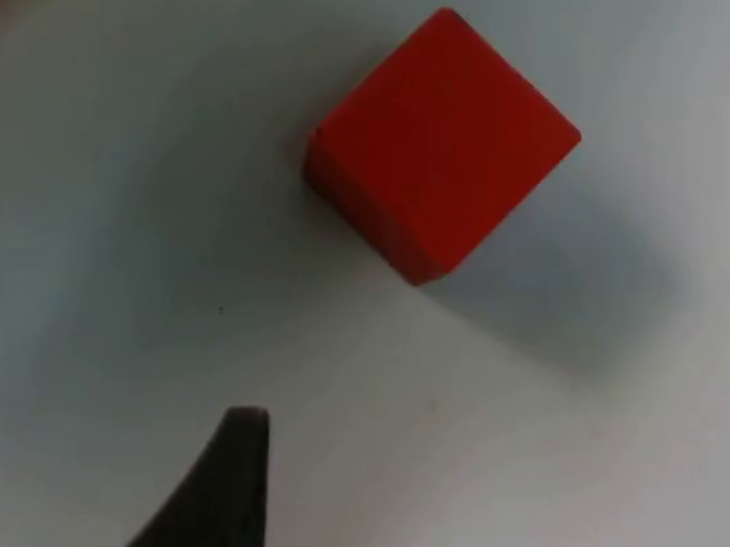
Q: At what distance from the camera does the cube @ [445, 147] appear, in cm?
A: The camera is 19.5 centimetres from the cube @ [445, 147].
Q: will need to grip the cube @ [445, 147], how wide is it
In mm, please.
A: I'd say 61 millimetres.
